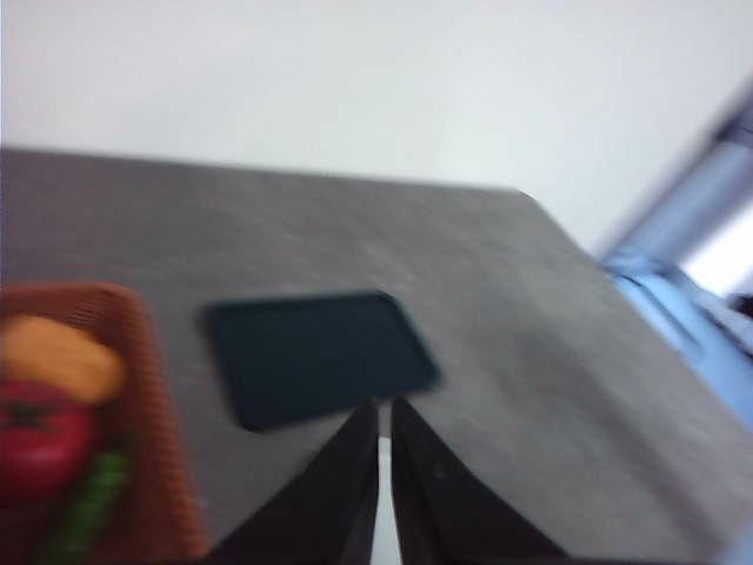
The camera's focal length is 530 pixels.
Q: Which vertical rule-of-thirds line is the basket seen at [155, 524] nearer to: left or right?
A: Left.
Q: Want the tomato seen at [45, 429] farther from the image centre? Push it from which side, right or left?
A: Right.
Q: Is the gripper's horizontal pixel coordinate larger or smaller than the tomato seen at [45, 429]'s, when x is measured from the left edge of the camera image?
A: Larger.
